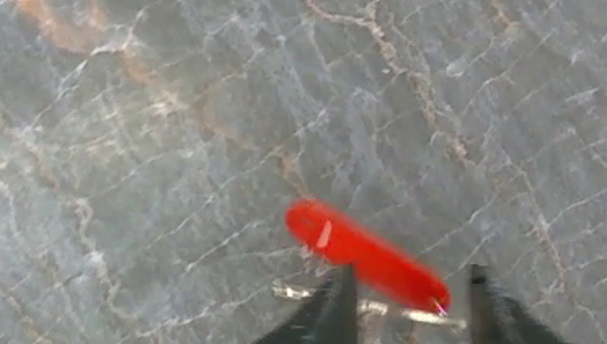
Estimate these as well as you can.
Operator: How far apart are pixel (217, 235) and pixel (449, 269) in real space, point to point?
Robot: roughly 7cm
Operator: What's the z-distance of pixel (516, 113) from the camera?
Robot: roughly 21cm
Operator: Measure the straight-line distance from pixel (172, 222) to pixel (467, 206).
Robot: roughly 8cm
